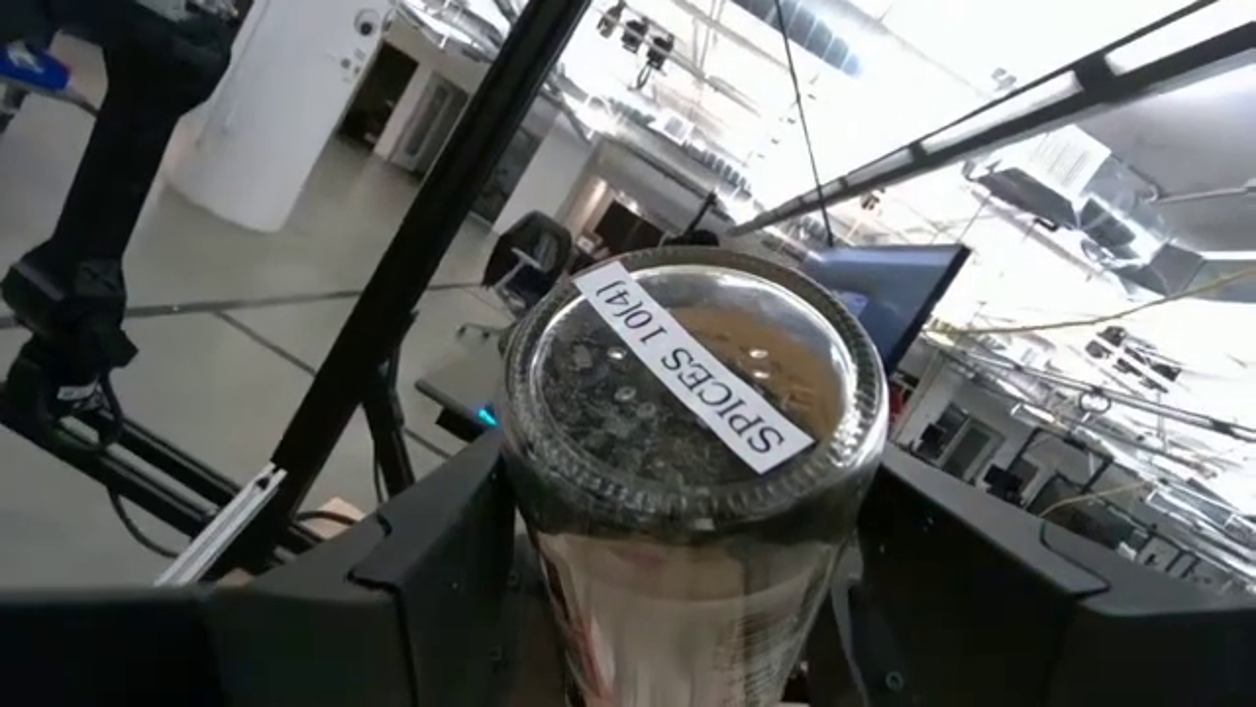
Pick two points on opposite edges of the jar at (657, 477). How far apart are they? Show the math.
Physical span ~ 4.7 cm
Edges: (509, 477), (872, 477)
Apparent span = 872 - 509 = 363 px
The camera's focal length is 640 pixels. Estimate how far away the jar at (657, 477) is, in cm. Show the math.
Distance from the camera = focal length * physical span / apparent span = 640 * 4.7 / 363 = 8.3 cm
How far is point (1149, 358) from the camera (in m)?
4.605
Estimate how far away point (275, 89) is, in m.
3.801
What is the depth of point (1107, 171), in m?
4.081
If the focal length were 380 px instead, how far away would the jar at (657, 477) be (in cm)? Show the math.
Distance from the camera = focal length * physical span / apparent span = 380 * 4.7 / 363 = 4.9 cm
